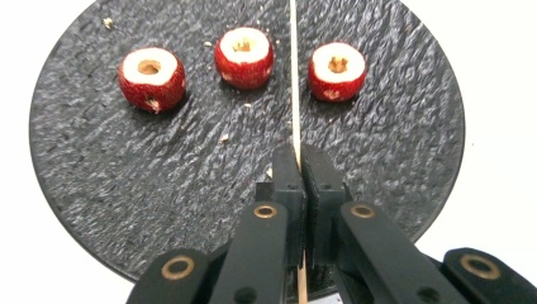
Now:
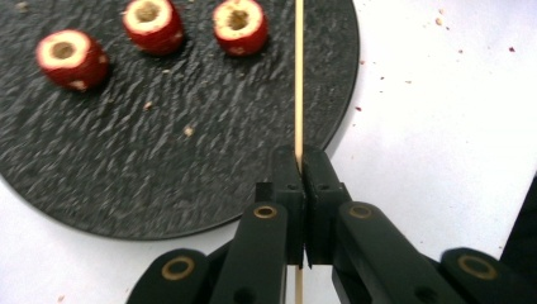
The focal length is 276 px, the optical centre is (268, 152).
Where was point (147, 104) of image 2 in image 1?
[223, 137]
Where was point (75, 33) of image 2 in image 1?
[165, 52]
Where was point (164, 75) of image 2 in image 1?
[244, 109]
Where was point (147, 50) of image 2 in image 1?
[232, 80]
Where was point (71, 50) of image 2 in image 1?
[155, 67]
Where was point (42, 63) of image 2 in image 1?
[125, 76]
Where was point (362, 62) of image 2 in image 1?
hidden
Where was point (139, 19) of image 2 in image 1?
[233, 49]
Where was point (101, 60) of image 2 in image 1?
[182, 83]
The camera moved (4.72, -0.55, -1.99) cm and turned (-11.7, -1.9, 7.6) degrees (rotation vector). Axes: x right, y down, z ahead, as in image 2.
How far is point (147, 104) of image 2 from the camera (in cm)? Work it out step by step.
Match in image 1: (223, 137)
Lens distortion: small
With the camera's turn undone = (223, 137) rotated by (11.7, 1.9, -7.6) degrees = (226, 85)
Disparity in x = 226 - 147 = 79 px
Pixels from centre = 226 - 268 = -42 px
Depth = (focal length * move right - pixels from centre * move ahead) / disparity = (276 * 4.72 - (-42) * (-1.99)) / 79 = (1302.72 - 83.58) / 79 = 1219.14 / 79 = 15.4 cm
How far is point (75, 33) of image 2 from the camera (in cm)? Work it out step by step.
Match in image 1: (165, 52)
Lens distortion: small
With the camera's turn undone = (165, 52) rotated by (11.7, 1.9, -7.6) degrees = (149, 0)
Disparity in x = 149 - 75 = 74 px
Pixels from centre = 149 - 268 = -119 px
Depth = (focal length * move right - pixels from centre * move ahead) / disparity = (276 * 4.72 - (-119) * (-1.99)) / 74 = (1302.72 - 236.81) / 74 = 1065.91 / 74 = 14.4 cm
